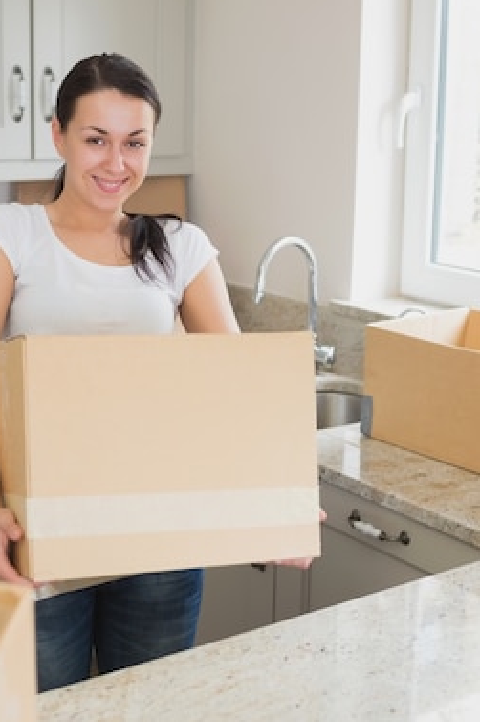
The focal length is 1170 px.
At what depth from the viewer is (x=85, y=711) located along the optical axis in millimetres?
1233

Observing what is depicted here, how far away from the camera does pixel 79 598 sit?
170cm

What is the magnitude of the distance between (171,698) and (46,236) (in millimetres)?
718

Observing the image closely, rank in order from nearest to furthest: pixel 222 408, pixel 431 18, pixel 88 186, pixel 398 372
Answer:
pixel 222 408 < pixel 88 186 < pixel 398 372 < pixel 431 18

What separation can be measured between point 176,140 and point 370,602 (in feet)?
6.82

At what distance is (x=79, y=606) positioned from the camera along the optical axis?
5.59ft

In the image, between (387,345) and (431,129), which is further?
(431,129)

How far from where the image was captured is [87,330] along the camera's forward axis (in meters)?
1.69

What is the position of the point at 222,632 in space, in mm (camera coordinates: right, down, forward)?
(-37, 570, 2466)

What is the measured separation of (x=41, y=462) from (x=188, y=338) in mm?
227

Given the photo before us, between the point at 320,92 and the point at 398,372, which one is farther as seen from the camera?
the point at 320,92

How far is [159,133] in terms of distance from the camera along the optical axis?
3.31 metres

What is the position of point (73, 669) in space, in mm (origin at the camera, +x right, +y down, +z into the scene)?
(-246, 455, 1727)

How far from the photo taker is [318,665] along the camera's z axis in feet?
4.44

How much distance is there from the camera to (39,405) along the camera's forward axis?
135 cm

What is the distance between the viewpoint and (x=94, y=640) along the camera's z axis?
178 cm

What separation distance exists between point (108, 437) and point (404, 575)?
834 mm

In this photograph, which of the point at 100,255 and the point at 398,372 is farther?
the point at 398,372

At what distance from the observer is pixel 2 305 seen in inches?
65.1

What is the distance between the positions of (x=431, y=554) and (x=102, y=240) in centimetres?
75

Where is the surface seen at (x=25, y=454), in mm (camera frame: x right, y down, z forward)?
(-249, 109, 1356)

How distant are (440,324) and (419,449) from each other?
336 millimetres

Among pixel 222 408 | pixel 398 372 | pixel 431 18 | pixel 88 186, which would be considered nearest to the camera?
pixel 222 408
